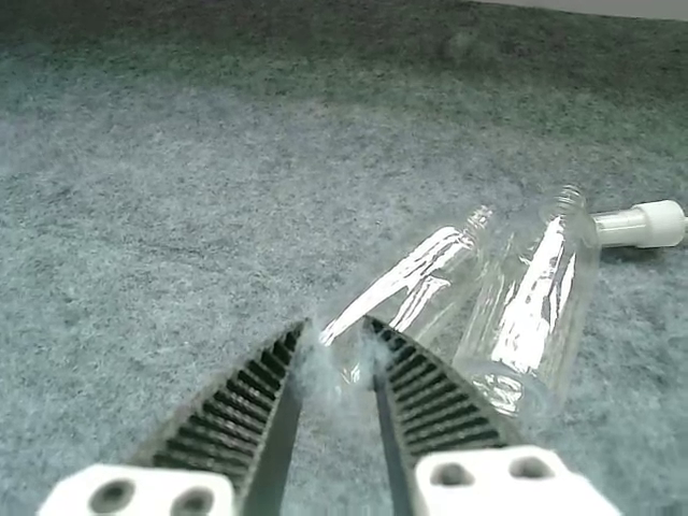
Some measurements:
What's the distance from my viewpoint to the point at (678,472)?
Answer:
It's 18.2 centimeters away.
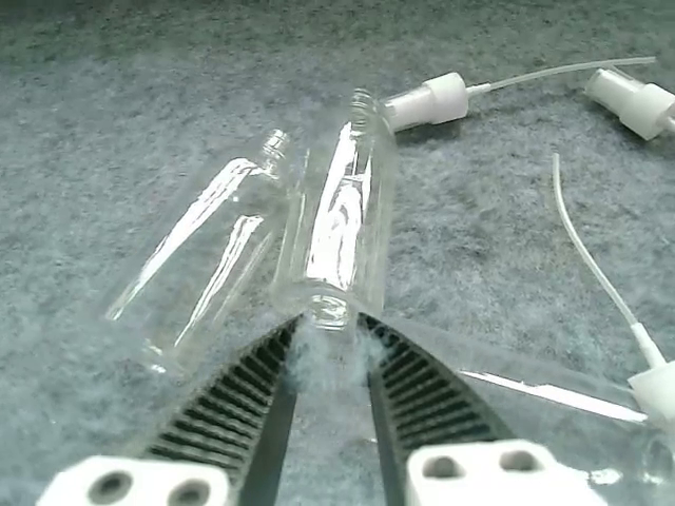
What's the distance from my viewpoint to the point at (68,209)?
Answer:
It's 22.5 centimeters away.
